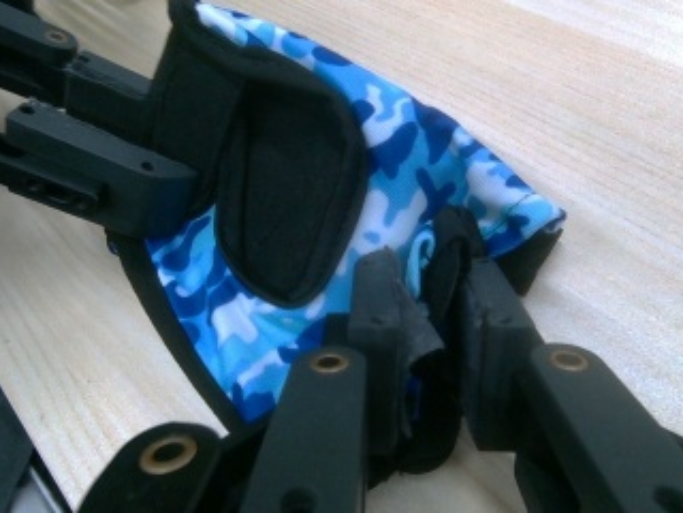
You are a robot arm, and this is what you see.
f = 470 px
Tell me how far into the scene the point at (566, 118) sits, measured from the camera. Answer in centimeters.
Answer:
Estimated at 12.7 centimeters.
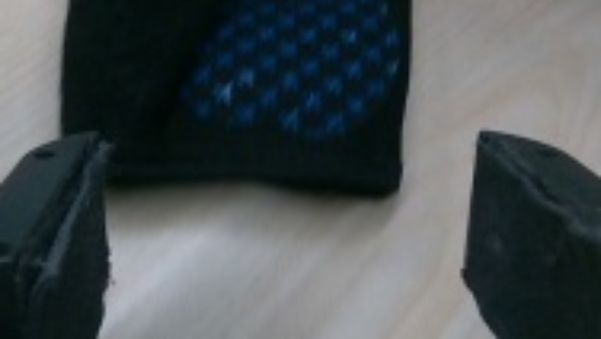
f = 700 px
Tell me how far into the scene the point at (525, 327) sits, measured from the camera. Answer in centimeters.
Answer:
Estimated at 8.9 centimeters.
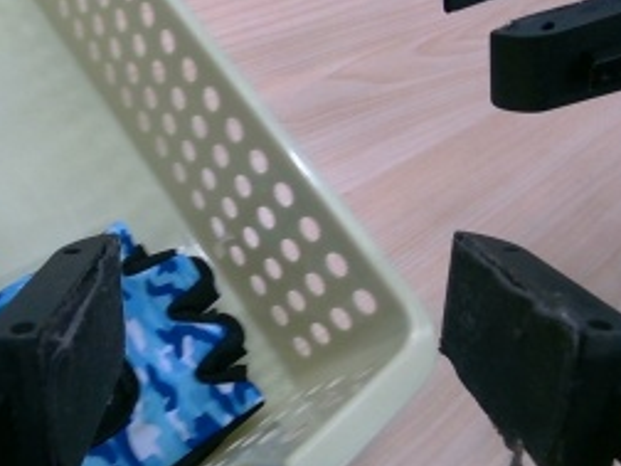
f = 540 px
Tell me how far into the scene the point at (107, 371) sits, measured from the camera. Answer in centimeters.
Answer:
Estimated at 8.2 centimeters.
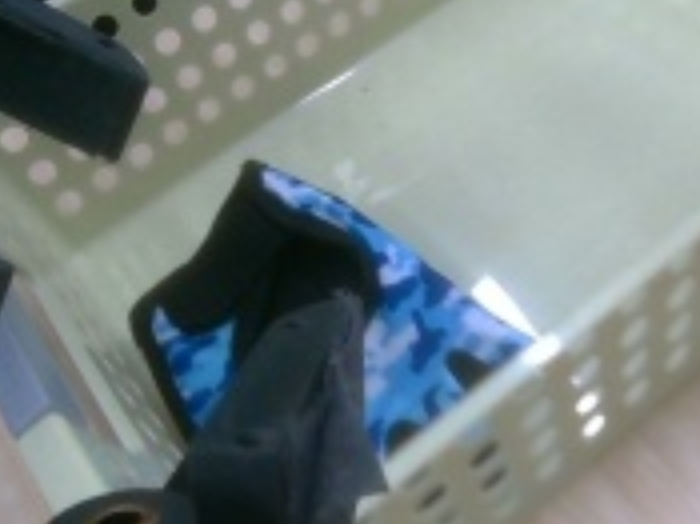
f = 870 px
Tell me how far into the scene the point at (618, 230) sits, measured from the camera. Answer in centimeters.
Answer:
Estimated at 27.3 centimeters.
